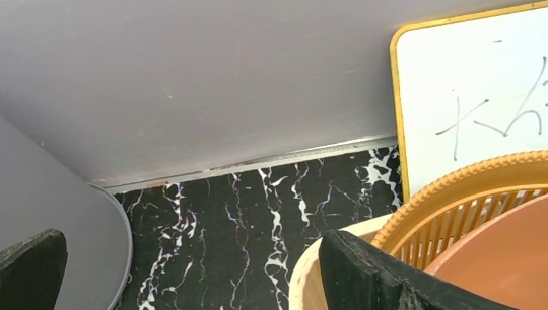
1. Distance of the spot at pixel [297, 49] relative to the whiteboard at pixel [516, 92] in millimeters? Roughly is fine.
209 millimetres
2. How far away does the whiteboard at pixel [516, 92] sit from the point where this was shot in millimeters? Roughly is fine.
449 millimetres
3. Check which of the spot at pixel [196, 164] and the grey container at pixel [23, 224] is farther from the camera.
The spot at pixel [196, 164]
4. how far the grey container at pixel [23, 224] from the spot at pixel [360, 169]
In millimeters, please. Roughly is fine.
377 millimetres
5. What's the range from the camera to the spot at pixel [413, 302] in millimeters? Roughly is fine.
87 millimetres
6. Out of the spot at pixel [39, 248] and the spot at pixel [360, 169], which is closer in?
The spot at pixel [39, 248]
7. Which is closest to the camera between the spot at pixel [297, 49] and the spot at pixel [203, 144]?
The spot at pixel [297, 49]
